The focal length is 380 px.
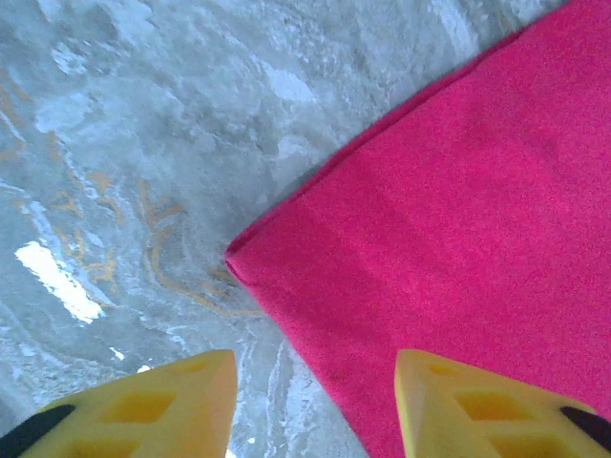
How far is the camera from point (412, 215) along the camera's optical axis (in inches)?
5.60

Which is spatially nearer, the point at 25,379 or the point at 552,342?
the point at 25,379

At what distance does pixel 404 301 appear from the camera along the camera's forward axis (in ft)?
0.491

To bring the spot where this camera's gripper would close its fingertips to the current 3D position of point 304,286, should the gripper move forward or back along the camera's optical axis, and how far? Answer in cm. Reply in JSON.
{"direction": "forward", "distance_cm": 4.4}

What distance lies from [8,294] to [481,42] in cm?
18.2

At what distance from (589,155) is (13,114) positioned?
21.1cm

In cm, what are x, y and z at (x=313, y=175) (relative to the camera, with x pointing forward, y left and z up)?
(13.1, -0.1, 1.9)

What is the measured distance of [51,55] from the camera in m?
0.106

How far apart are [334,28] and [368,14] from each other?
0.042ft

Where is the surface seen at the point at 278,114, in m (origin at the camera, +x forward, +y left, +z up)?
(0.124, 0.011, 0.038)

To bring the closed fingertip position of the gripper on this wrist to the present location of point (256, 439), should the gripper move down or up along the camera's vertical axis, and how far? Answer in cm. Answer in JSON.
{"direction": "down", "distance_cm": 4.9}

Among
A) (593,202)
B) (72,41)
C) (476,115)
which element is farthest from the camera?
(593,202)

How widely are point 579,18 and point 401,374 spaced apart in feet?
0.492

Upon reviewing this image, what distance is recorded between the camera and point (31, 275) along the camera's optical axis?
11.7 centimetres

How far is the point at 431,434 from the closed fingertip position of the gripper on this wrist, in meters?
0.031

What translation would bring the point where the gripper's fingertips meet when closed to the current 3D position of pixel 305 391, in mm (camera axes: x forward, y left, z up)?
(57, 3, -30)

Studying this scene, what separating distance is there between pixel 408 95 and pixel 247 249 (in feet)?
0.259

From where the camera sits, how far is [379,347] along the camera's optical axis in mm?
151

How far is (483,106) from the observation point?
0.140 metres

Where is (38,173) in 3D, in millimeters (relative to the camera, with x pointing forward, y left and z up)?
(111, 81, 17)

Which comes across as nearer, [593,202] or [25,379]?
[25,379]

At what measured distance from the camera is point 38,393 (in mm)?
125

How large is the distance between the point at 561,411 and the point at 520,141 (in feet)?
0.379

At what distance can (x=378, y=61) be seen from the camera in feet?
0.422

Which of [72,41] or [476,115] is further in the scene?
[476,115]

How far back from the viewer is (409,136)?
5.33 inches

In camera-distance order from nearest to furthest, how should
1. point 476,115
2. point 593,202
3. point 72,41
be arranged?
1. point 72,41
2. point 476,115
3. point 593,202
